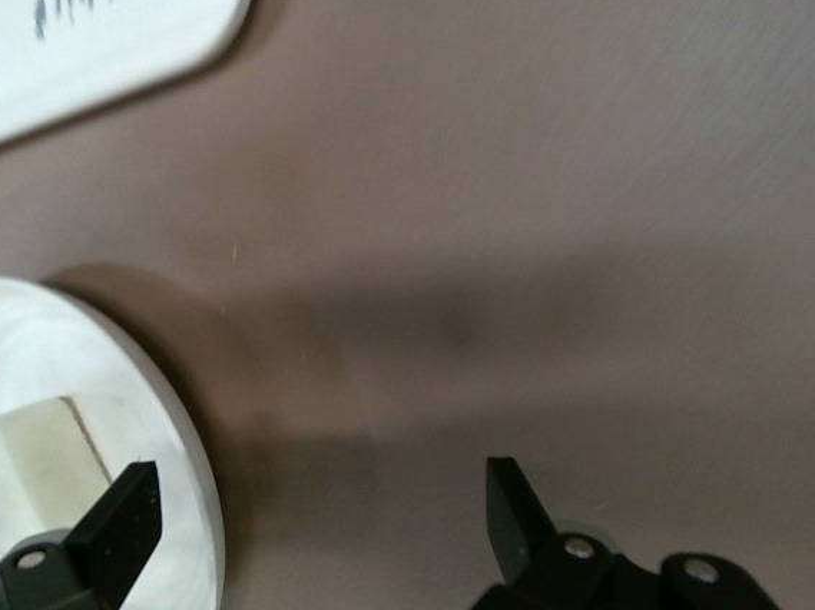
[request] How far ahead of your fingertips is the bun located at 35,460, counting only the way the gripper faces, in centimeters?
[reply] Something like 5.8 centimeters.
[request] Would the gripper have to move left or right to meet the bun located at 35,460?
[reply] I'd say left.
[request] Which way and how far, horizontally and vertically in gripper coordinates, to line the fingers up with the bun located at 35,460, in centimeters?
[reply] The gripper should go 12.0 centimeters to the left and 2.5 centimeters down.
